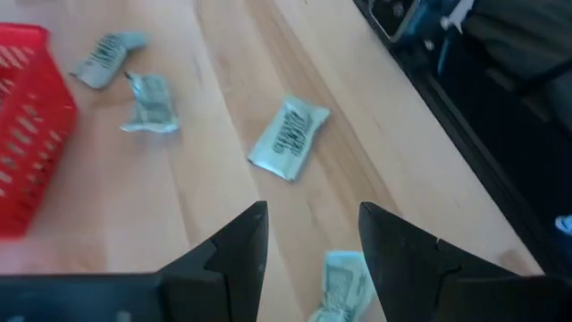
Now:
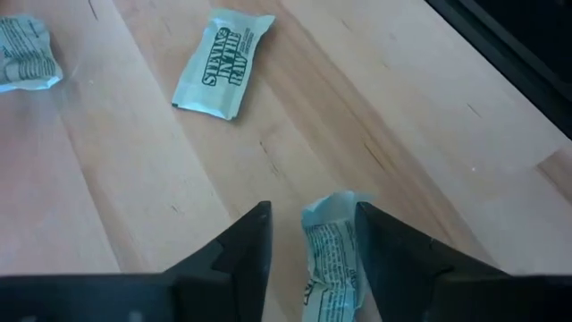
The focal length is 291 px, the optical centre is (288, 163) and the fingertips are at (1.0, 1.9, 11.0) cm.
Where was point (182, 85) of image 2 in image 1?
[258, 147]
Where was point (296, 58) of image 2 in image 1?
[340, 144]
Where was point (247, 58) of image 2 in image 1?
[306, 137]
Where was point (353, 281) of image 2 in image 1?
[346, 313]
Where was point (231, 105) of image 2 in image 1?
[290, 170]
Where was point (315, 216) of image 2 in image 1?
[340, 263]
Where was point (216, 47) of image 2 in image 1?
[285, 125]
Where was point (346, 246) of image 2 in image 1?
[352, 289]
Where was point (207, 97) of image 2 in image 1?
[274, 160]
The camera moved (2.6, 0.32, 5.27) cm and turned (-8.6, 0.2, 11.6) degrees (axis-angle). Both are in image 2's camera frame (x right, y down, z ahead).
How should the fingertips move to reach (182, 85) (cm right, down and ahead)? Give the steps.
Match in image 1: (258, 147)
Lens distortion: small
Corrected for the turn = (258, 147) rotated by (8.6, -0.2, -11.6) degrees = (249, 109)
Shift in x = 249 - 182 = 67 px
Pixels from centre = 249 - 288 = -39 px
Depth = (focal length * move right - pixels from centre * move ahead) / shift = (291 * 2.6 - (-39) * 5.27) / 67 = (756.6 - (-205.53)) / 67 = 962.13 / 67 = 14.4 cm
Right of the camera = (x - centre x) * depth / focal length = (182 - 288) * 14.4 / 291 = -5.2 cm
Down from the camera = (y - centre y) * depth / focal length = (85 - 163) * 14.4 / 291 = -3.9 cm
Offset = (right, down, depth) - fingertips = (-5.2, -3.9, 14.4) - (1.0, 1.9, 11.0) = (-6.2, -5.8, 3.4) cm
Would closing now pinch that exact spot? no
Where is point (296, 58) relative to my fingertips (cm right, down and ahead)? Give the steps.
Match in image 1: (340, 144)
Lens distortion: small
Corrected for the turn = (340, 144) rotated by (8.6, -0.2, -11.6) degrees = (331, 89)
Shift in x = 331 - 296 = 35 px
Pixels from centre = 331 - 288 = 43 px
Depth = (focal length * move right - pixels from centre * move ahead) / shift = (291 * 2.6 - 43 * 5.27) / 35 = (756.6 - 226.61) / 35 = 529.99 / 35 = 15.1 cm
Right of the camera = (x - centre x) * depth / focal length = (296 - 288) * 15.1 / 291 = 0.4 cm
Down from the camera = (y - centre y) * depth / focal length = (58 - 163) * 15.1 / 291 = -5.4 cm
Offset = (right, down, depth) - fingertips = (0.4, -5.4, 15.1) - (1.0, 1.9, 11.0) = (-0.6, -7.3, 4.1) cm
Would closing now pinch that exact spot? no
